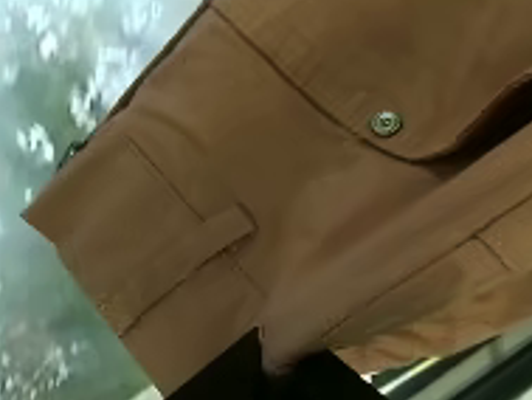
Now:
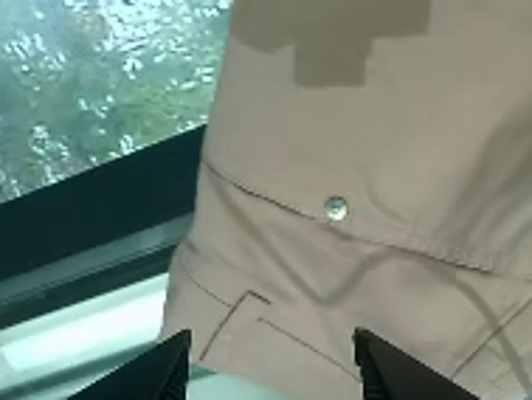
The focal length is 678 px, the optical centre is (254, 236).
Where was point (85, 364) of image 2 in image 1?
out of view
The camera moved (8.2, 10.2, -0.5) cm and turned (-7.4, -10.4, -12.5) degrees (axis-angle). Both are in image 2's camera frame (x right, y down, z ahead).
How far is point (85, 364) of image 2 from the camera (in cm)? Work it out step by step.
In image 1: out of view, so can't triangulate
Depth by eye: about 36.2 cm
